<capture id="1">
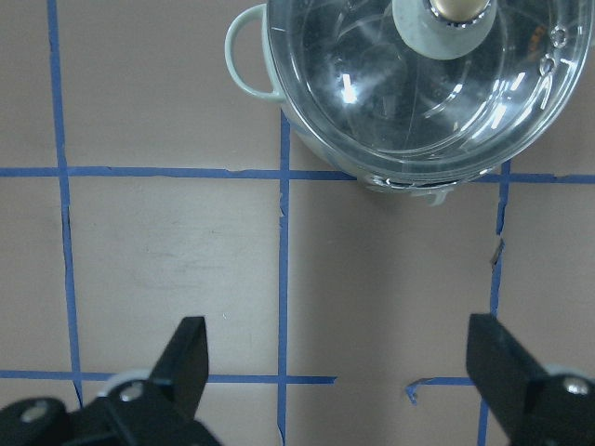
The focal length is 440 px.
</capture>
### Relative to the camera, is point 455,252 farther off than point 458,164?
yes

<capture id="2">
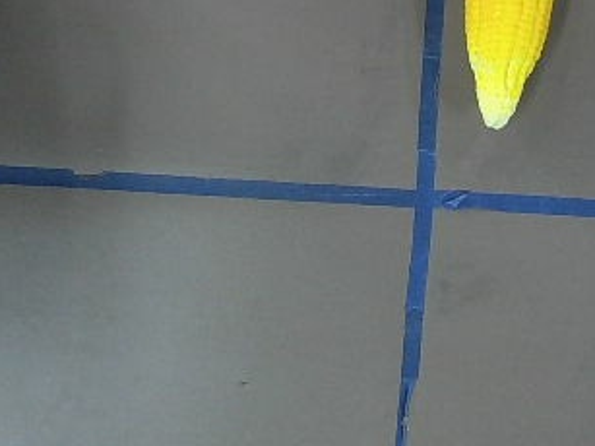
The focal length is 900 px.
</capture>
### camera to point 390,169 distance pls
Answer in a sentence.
Seen from the camera, point 390,169 lies at a depth of 48.6 centimeters.

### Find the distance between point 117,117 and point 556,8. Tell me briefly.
The distance separating point 117,117 and point 556,8 is roughly 24.2 centimeters.

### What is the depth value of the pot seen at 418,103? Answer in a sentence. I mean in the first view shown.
The z-distance from the camera to the pot seen at 418,103 is 40.1 centimeters.

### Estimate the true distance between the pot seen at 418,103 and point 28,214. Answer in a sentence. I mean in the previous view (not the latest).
The actual distance between the pot seen at 418,103 and point 28,214 is close to 42.3 centimeters.

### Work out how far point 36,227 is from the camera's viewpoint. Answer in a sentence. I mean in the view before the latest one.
The distance from the camera to point 36,227 comes out to 47.2 centimeters.

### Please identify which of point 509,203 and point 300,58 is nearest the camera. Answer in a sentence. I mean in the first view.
Comparing point 509,203 and point 300,58, the smaller distance from the camera belongs to point 300,58.

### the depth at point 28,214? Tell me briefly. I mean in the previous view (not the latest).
The camera is separated from point 28,214 by 47.0 centimeters.

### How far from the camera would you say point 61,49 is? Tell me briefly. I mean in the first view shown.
In camera coordinates, point 61,49 has a depth of 44.7 centimeters.

